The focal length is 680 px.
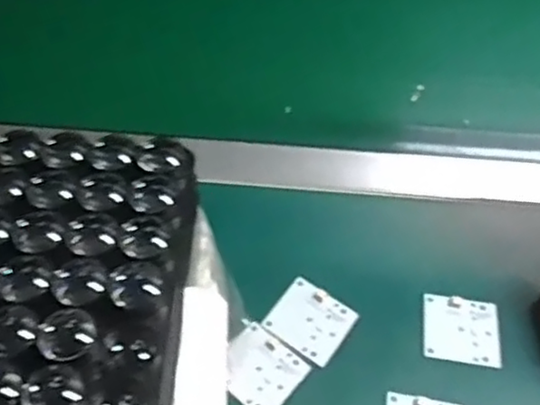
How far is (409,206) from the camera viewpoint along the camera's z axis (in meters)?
0.511

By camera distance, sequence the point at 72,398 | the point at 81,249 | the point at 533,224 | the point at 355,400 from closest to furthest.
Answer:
the point at 72,398 → the point at 81,249 → the point at 355,400 → the point at 533,224

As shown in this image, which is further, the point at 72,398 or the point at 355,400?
the point at 355,400

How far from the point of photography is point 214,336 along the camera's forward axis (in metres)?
0.344

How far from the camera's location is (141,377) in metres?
0.284

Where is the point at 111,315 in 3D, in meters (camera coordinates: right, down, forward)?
(-0.065, 0.046, 0.285)

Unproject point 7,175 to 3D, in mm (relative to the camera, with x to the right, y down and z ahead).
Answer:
(-123, -13, 319)

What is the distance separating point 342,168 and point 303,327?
0.140 m

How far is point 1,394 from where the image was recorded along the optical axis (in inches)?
10.32

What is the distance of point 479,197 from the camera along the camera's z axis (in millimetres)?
495

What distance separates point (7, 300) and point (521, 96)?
43.0 cm

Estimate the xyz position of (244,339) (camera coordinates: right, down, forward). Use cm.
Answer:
(-1.6, 8.5, 43.6)

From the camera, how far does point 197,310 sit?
1.118 feet

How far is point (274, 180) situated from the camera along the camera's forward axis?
0.527 metres

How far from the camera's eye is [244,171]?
0.527 m

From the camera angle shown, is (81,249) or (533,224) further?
(533,224)

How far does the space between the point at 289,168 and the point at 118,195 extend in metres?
0.230

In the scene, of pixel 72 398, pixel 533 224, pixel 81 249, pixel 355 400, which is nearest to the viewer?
pixel 72 398

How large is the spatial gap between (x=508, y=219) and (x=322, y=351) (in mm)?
165

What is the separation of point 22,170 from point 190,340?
11.4 centimetres

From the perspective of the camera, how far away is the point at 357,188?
522 millimetres

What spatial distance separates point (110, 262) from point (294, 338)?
17.5 centimetres

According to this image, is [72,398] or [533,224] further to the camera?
[533,224]
